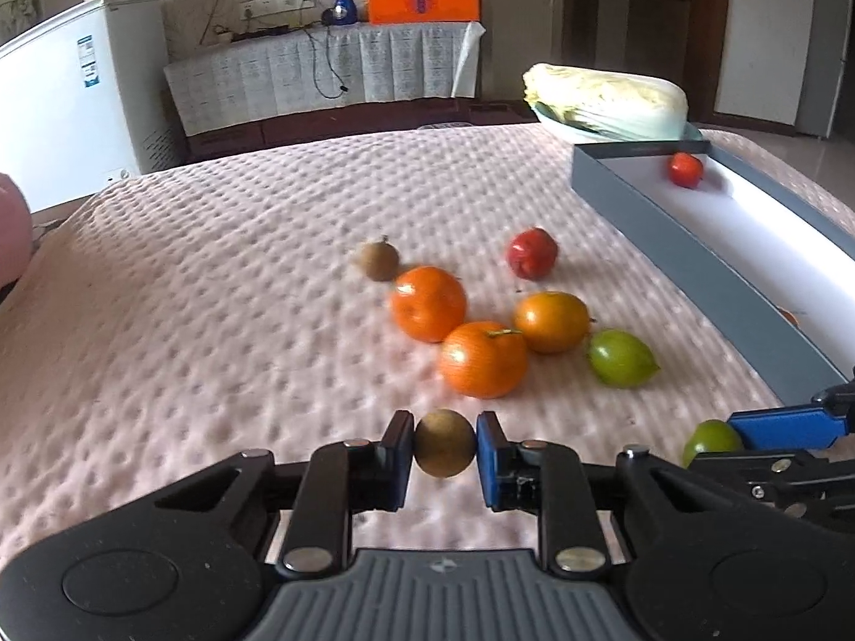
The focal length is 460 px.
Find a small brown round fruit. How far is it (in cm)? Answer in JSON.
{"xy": [445, 444], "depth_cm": 14.0}
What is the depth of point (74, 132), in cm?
122.2
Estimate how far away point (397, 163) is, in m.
0.45
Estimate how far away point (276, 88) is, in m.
1.53
